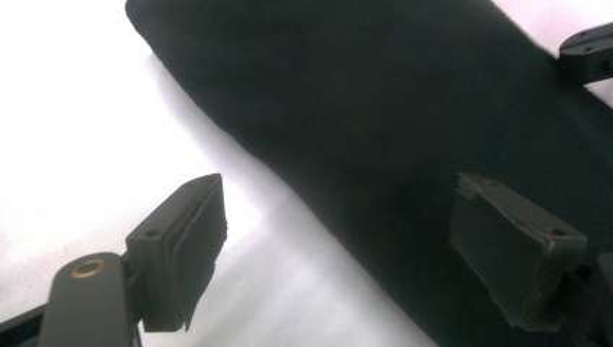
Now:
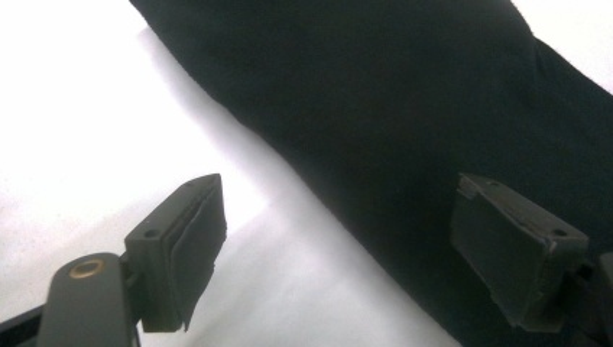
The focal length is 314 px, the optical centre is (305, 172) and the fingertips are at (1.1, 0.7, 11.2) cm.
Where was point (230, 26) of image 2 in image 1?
[235, 54]
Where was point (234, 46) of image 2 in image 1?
[238, 74]
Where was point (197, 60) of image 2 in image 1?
[203, 89]
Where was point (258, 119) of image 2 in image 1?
[256, 140]
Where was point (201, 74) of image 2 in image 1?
[206, 102]
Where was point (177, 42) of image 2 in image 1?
[182, 72]
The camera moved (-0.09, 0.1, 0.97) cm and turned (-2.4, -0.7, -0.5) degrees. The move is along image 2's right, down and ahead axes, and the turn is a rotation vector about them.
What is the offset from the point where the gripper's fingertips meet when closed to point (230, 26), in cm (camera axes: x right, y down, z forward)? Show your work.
Same point in image 1: (235, 54)
Lens distortion: small
With the camera's turn undone = (235, 54) rotated by (2.4, 0.7, 0.5) degrees = (239, 38)
Shift in y = 38 - 26 = 12 px
Pixels from centre = 38 - 172 = -134 px
Depth = (focal length · move down - pixels from centre · move ahead) / shift = (314 · 0.1 - (-134) · 0.97) / 12 = (31.4 - (-129.98)) / 12 = 161.38 / 12 = 13.4 cm
Right of the camera = (x - centre x) · depth / focal length = (230 - 305) · 13.4 / 314 = -3.2 cm
Down from the camera = (y - centre y) · depth / focal length = (26 - 172) · 13.4 / 314 = -6.2 cm
Offset = (right, down, depth) - fingertips = (-3.2, -6.2, 13.4) - (1.1, 0.7, 11.2) = (-4.3, -6.9, 2.2) cm
Between the fingers? no
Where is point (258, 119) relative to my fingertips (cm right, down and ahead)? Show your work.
Same point in image 1: (256, 140)
Lens distortion: small
With the camera's turn undone = (256, 140) rotated by (2.4, 0.7, 0.5) degrees = (260, 126)
Shift in y = 126 - 119 = 7 px, too small to triangulate
Estimated depth ≈ 12.5 cm
Right of the camera = (x - centre x) · depth / focal length = (258 - 305) · 12.5 / 314 = -1.9 cm
Down from the camera = (y - centre y) · depth / focal length = (119 - 172) · 12.5 / 314 = -2.1 cm
Offset = (right, down, depth) - fingertips = (-1.9, -2.1, 12.5) - (1.1, 0.7, 11.2) = (-3.0, -2.8, 1.3) cm
Between the fingers? no
